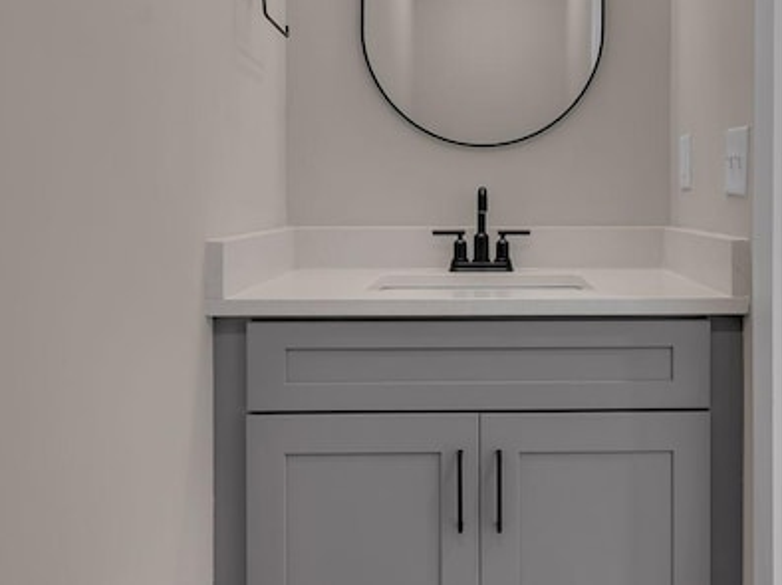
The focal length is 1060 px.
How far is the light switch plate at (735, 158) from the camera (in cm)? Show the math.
Opposite edges: (737, 127), (735, 197)
Actual span ~ 12.4 cm
Span in pixels = sqrt((737 - 735)**2 + (197 - 127)**2) = 70 px
Distance = focal length * actual span / span in pixels = 1060 * 12.4 / 70 = 187.8 cm
